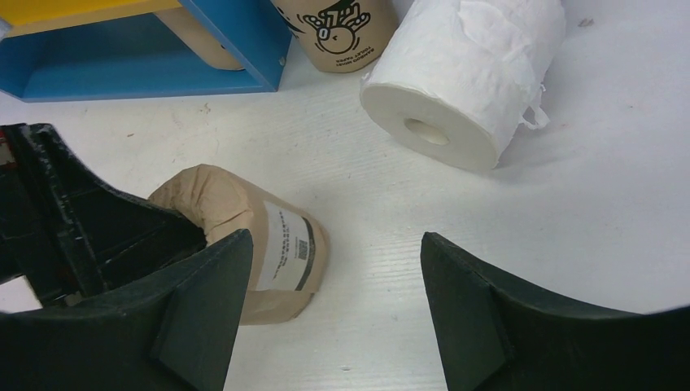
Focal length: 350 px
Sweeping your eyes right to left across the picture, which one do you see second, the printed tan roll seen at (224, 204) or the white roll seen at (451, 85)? the printed tan roll
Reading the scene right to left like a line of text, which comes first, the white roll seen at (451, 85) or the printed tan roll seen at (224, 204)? the white roll
